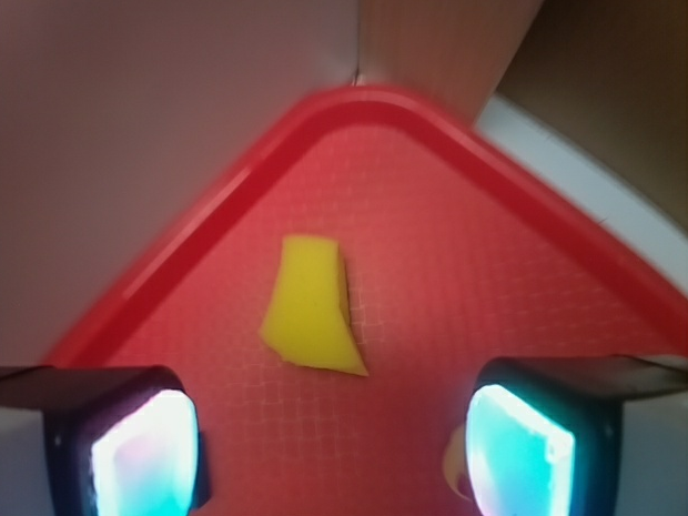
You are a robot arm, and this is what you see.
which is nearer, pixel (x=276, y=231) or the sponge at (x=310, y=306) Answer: the sponge at (x=310, y=306)
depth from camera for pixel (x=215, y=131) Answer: 6.5 in
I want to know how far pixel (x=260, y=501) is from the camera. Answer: 6.3 in
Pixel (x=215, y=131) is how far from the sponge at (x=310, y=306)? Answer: 3.6 in
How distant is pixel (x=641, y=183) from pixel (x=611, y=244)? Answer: 2.6 in
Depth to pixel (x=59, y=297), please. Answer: 6.0 in
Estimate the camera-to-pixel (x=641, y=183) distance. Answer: 8.2 in
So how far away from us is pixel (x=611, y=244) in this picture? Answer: 7.0 in
